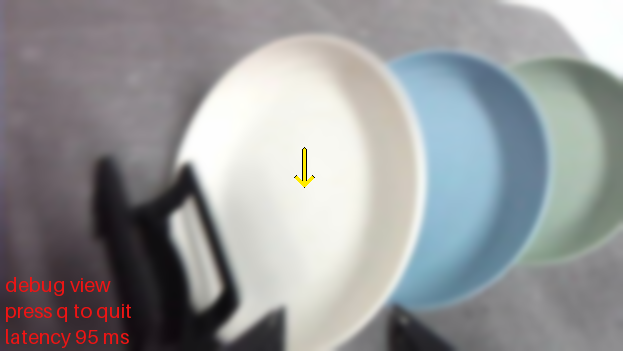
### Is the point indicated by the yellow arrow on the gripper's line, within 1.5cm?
No

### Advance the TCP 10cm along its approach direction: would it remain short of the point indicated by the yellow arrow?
Yes

